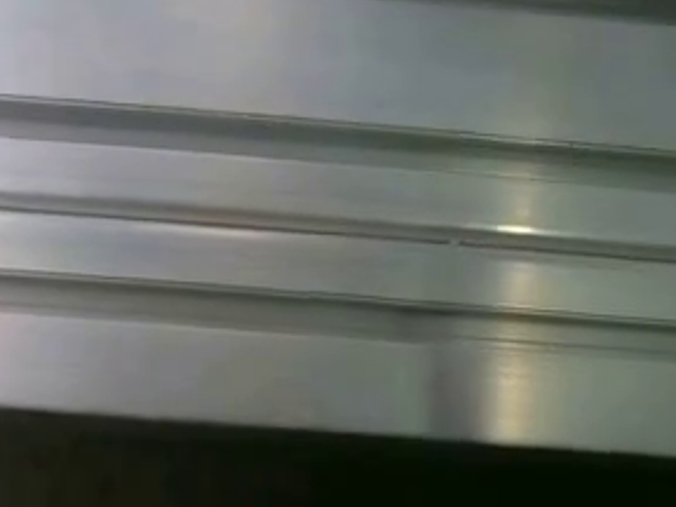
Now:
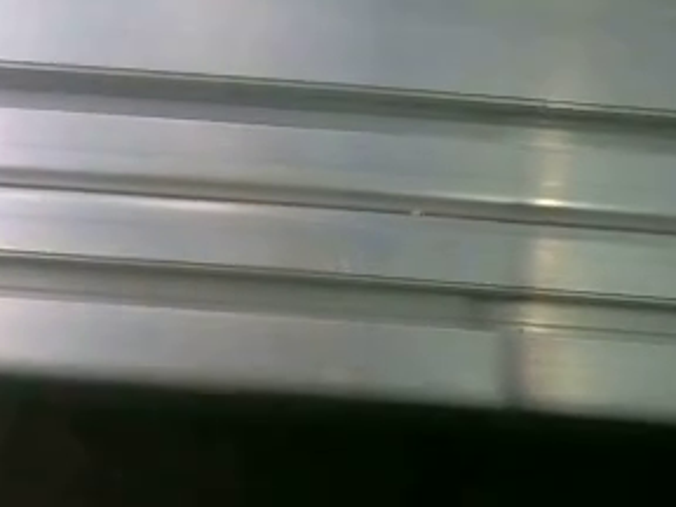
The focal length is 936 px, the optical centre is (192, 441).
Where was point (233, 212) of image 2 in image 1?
[249, 246]
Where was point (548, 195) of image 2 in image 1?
[537, 225]
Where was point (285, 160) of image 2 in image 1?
[297, 197]
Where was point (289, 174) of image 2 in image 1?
[302, 210]
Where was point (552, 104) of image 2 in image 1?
[547, 143]
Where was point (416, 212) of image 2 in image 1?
[421, 245]
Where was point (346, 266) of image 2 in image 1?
[356, 296]
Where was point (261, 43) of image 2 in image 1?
[274, 86]
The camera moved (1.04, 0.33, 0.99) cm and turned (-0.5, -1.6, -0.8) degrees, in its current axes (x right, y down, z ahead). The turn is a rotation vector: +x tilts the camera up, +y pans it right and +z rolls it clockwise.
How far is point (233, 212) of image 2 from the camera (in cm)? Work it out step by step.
Same point in image 1: (249, 246)
Lens distortion: small
Without the rotation = (249, 246) rotated by (0.5, 1.6, 0.8) degrees = (278, 238)
Parallax in x = 278 - 233 = 45 px
Pixels from centre = 278 - 192 = 86 px
Depth = (focal length * move right - pixels from centre * move ahead) / parallax = (936 * 1.04 - 86 * 0.99) / 45 = (973.44 - 85.14) / 45 = 888.3 / 45 = 19.7 cm
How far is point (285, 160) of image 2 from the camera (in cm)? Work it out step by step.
Same point in image 1: (297, 197)
Lens distortion: small
Without the rotation = (297, 197) rotated by (0.5, 1.6, 0.8) degrees = (327, 189)
Parallax in x = 327 - 285 = 42 px
Pixels from centre = 327 - 192 = 135 px
Depth = (focal length * move right - pixels from centre * move ahead) / parallax = (936 * 1.04 - 135 * 0.99) / 42 = (973.44 - 133.65) / 42 = 839.79 / 42 = 20.0 cm
